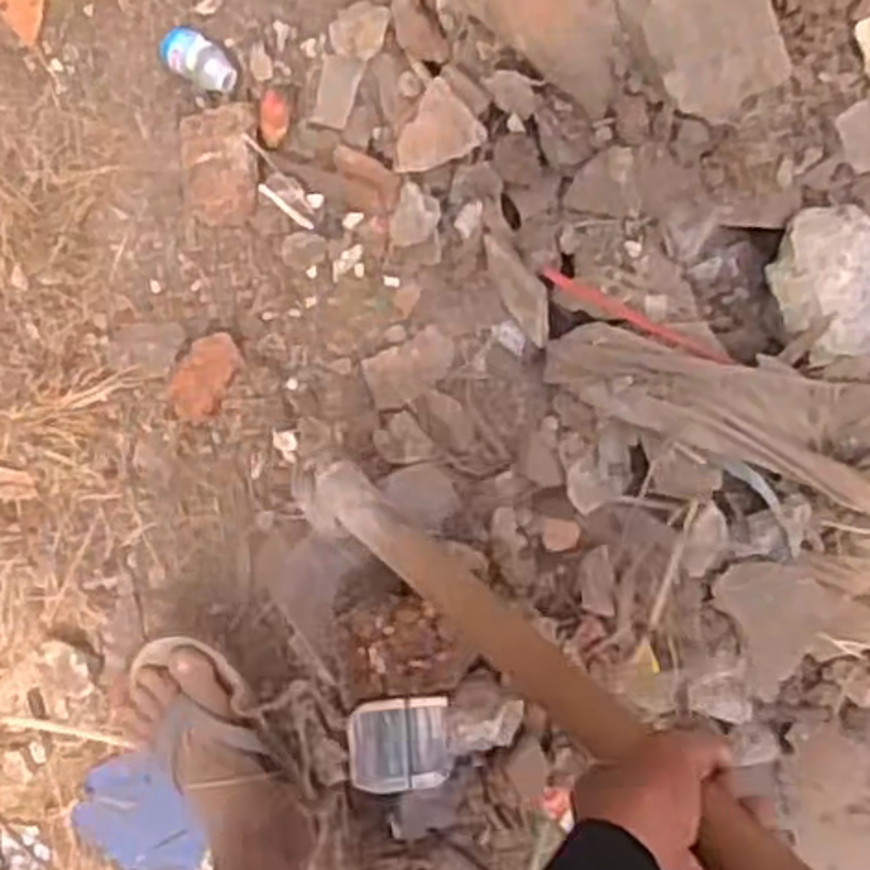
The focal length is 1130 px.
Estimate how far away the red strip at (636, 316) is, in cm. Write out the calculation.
Opposite edges: (540, 272), (727, 363)
True size ≈ 16.2 cm
Size in the image = √((727 - 540)² + (363 - 272)²) = 208 px
Depth = focal length · true size / size in the image = 1130 · 16.2 / 208 = 88.0 cm
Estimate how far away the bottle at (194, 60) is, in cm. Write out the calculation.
Opposite edges: (163, 37), (236, 85)
True size ≈ 8.3 cm
Size in the image = √((236 - 163)² + (85 - 37)²) = 87 px
Depth = focal length · true size / size in the image = 1130 · 8.3 / 87 = 107.8 cm
